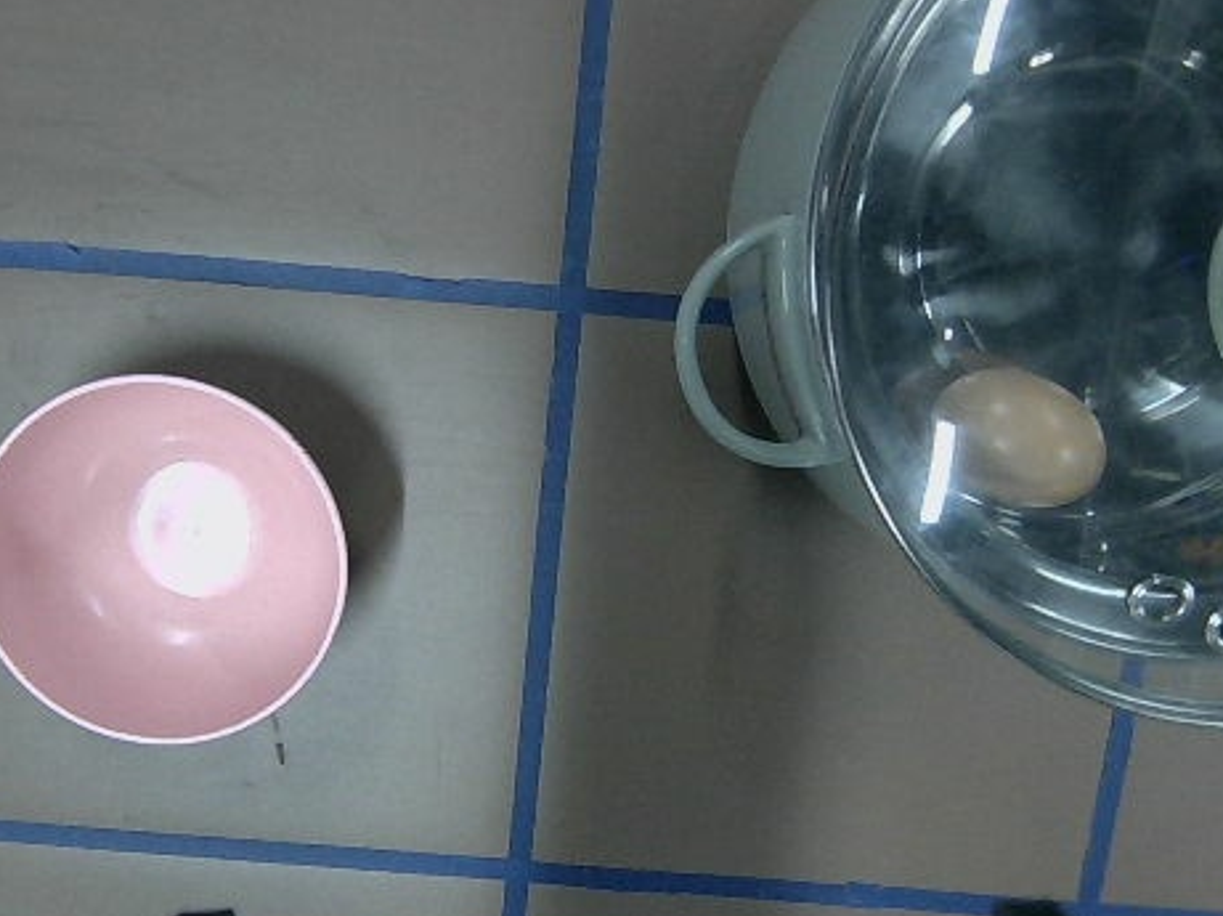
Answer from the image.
- open gripper how much for the egg, in inches? Leave out the unit.
= 1.7
